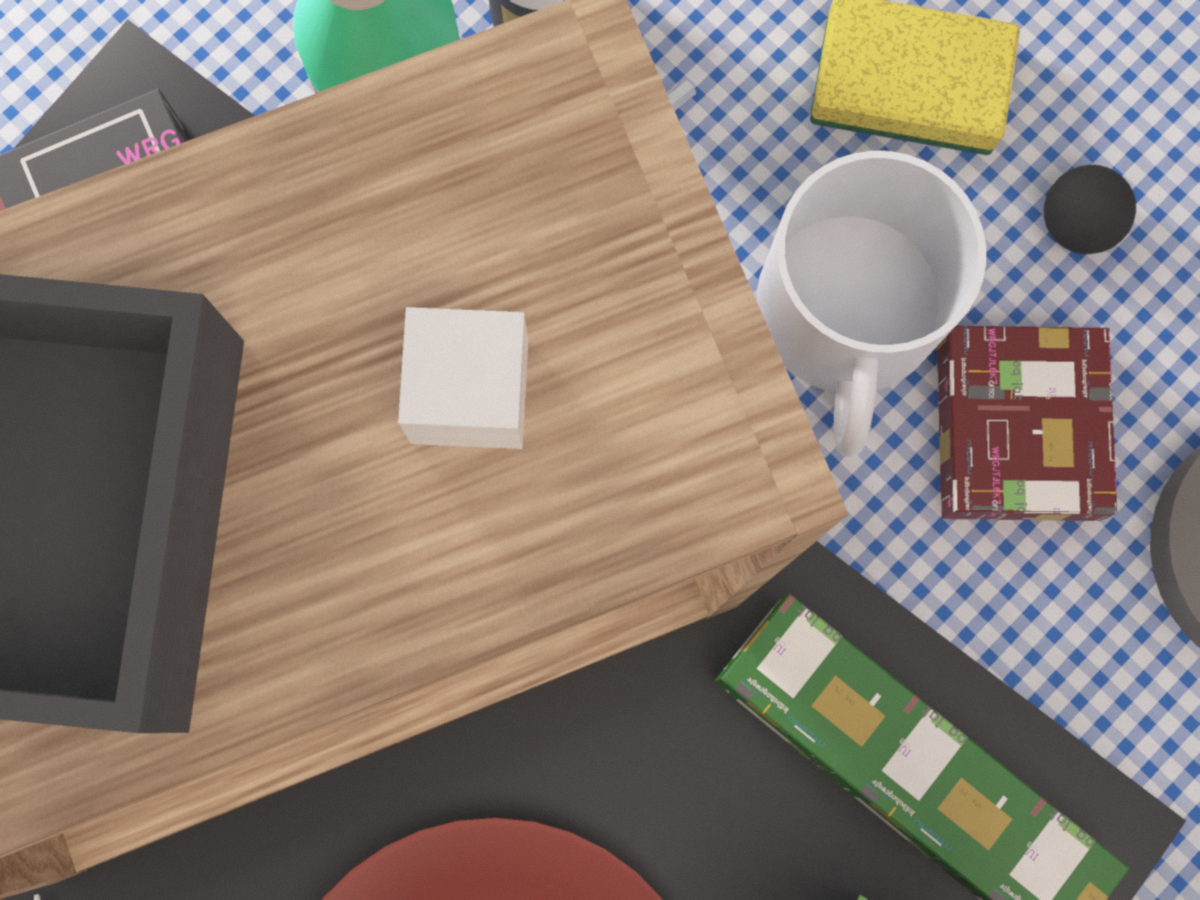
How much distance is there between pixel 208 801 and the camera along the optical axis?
0.670 metres

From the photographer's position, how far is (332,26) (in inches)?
22.83

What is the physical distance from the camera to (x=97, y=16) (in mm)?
747

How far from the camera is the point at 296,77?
2.437 feet

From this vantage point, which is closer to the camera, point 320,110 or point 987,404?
point 320,110

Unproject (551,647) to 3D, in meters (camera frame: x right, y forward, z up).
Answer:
(-0.021, 0.682, -0.085)

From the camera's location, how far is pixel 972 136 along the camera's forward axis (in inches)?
28.33

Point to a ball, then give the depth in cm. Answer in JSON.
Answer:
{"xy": [1089, 209], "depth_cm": 69.5}

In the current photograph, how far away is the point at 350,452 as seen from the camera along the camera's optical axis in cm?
40.0

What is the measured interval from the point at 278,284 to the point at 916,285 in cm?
39.0

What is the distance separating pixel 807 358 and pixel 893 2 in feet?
0.576

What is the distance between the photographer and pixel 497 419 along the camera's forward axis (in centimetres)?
37.3

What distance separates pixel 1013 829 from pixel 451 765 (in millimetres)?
236

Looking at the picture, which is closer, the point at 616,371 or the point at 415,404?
the point at 415,404

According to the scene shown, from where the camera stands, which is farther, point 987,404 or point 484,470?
point 987,404

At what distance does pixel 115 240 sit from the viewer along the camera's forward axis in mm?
409

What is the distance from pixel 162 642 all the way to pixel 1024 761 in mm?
446

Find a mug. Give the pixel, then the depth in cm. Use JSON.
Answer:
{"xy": [869, 278], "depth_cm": 72.4}

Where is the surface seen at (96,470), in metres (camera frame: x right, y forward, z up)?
(-0.125, 0.396, -0.005)
